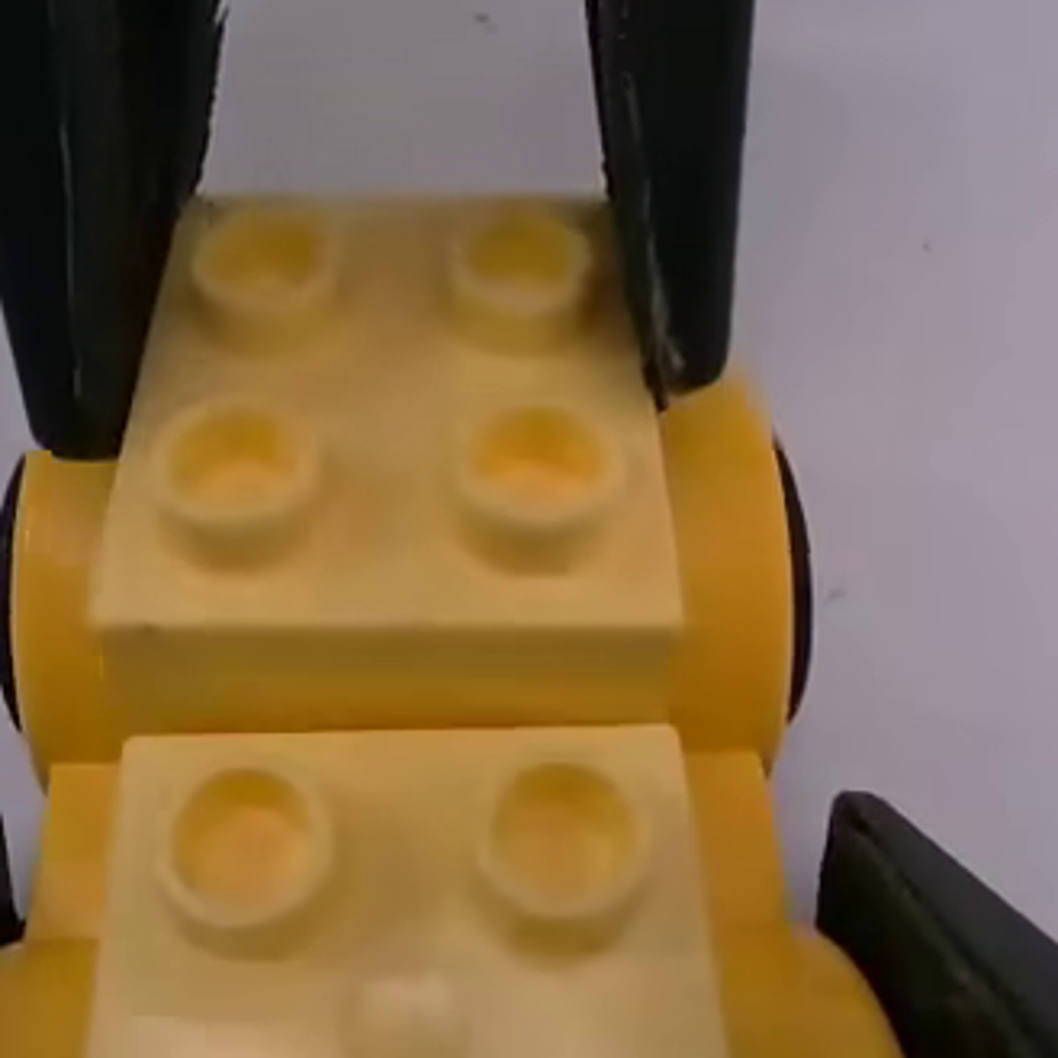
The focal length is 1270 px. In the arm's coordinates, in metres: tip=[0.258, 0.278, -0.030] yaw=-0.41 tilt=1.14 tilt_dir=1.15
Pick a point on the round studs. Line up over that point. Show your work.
Round studs: pixel (538, 464)
Spot straight below the gripper: (424, 876)
Error right in the picture: about 0.007 m
Error up in the picture: about 0.013 m
Picture right, in the arm's axes = (cos(yaw), sin(yaw)) = (cos(-0.41), sin(-0.41)) = (0.917, -0.399)
Picture up, in the arm's axes = (-sin(yaw), cos(yaw)) = (0.399, 0.917)
Move = error right * picture right + error up * picture up = 0.007 * (0.917, -0.399) + 0.013 * (0.399, 0.917) = (0.012, 0.009) m
Goal = tip + move = (0.258, 0.278) + (0.012, 0.009) = (0.270, 0.287) m
Distance to move = sqrt(0.012^2 + 0.009^2) = 0.015 m
Lined up already (within 0.02 m)? 0.015 < 0.02, so yes
